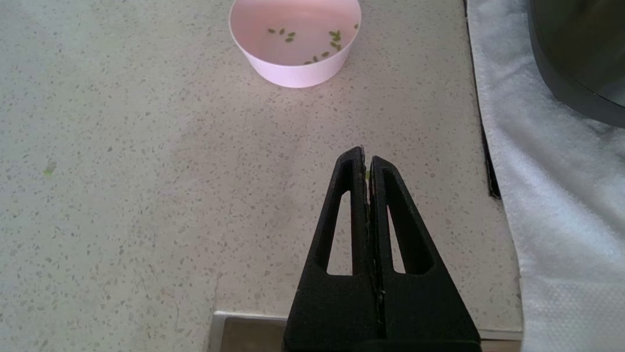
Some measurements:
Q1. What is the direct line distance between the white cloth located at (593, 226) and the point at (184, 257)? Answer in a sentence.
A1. The distance is about 32.5cm.

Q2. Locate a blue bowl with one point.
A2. I'd need a view that shows the blue bowl, and this one doesn't.

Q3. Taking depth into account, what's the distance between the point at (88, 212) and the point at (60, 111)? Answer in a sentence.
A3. I'd say 11.3cm.

